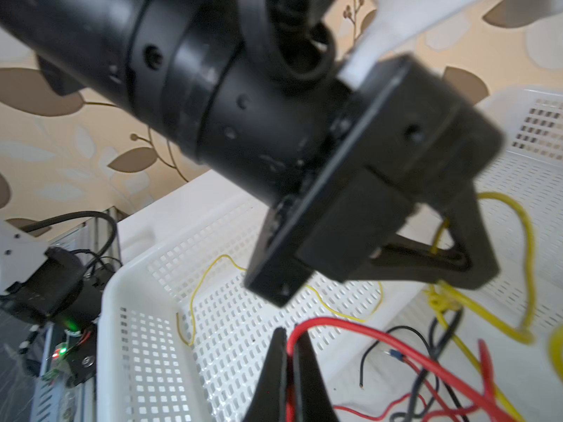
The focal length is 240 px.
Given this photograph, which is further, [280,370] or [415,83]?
[280,370]

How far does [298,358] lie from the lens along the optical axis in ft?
0.245

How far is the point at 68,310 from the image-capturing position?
0.356 metres

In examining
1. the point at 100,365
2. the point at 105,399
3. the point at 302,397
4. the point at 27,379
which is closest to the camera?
the point at 302,397

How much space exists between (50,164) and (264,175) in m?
0.696

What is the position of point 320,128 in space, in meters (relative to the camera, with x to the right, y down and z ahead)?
(0.012, -0.023, 0.068)

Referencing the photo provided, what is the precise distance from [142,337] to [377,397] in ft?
0.928

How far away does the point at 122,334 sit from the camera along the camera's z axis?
28.3 cm

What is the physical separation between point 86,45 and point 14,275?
36.1 centimetres

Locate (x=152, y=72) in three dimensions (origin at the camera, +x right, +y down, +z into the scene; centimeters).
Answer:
(-3.6, -3.7, 6.7)

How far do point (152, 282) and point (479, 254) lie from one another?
380 mm

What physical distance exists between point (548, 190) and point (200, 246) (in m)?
0.548

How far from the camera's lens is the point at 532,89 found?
1.224 ft

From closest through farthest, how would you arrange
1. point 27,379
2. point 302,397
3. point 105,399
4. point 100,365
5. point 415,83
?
point 415,83 < point 302,397 < point 105,399 < point 100,365 < point 27,379

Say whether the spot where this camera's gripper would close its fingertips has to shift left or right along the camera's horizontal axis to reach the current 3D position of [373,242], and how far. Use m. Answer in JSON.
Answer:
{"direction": "right", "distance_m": 0.019}

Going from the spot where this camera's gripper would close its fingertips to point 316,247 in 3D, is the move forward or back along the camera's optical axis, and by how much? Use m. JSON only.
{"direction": "back", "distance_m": 0.039}

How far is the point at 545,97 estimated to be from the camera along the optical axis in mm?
362

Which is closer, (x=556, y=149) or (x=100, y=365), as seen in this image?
(x=100, y=365)

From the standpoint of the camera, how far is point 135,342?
0.292m

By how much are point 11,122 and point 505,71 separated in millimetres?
938

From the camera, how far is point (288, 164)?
0.237 feet

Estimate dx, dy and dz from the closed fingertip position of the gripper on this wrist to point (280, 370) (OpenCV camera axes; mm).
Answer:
(-2, -4, -25)

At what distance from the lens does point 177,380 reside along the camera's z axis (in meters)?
0.298

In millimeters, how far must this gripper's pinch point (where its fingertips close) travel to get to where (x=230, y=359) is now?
269

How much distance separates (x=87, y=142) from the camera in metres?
0.555

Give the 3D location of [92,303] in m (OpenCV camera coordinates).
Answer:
(-0.302, 0.138, 0.394)

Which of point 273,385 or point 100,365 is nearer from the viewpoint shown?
point 273,385
